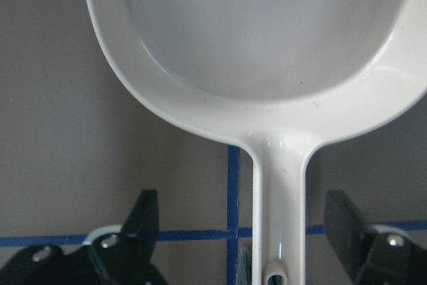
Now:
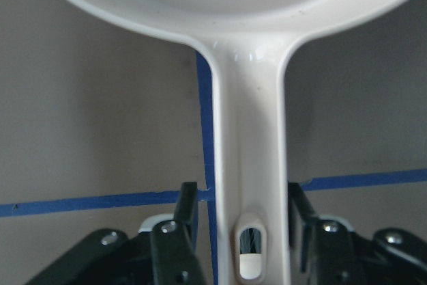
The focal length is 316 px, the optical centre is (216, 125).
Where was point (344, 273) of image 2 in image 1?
on the gripper
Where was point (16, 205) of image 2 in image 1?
[69, 237]
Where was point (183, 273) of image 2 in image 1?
on the gripper
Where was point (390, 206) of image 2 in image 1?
hidden
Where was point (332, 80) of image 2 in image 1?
[334, 149]
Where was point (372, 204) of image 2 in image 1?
hidden
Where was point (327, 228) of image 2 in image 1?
on the gripper
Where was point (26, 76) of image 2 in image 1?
[88, 135]
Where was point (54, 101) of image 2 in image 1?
[109, 155]
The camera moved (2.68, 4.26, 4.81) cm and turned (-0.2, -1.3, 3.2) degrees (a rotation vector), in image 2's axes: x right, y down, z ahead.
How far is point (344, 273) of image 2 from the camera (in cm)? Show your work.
Match in image 1: it moves with the camera, so can't triangulate
Depth ≈ 8.3 cm
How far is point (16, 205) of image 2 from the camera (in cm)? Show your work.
Match in image 1: (69, 237)
Lens distortion: small
Without the rotation = (69, 237) rotated by (0.2, 1.3, -3.2) degrees = (84, 242)
Shift in x = 84 - 16 = 68 px
Pixels from centre = 84 - 216 = -132 px
Depth = (focal length * move right - pixels from centre * move ahead) / shift = (316 * 2.68 - (-132) * 4.81) / 68 = (846.88 - (-634.92)) / 68 = 1481.8 / 68 = 21.8 cm
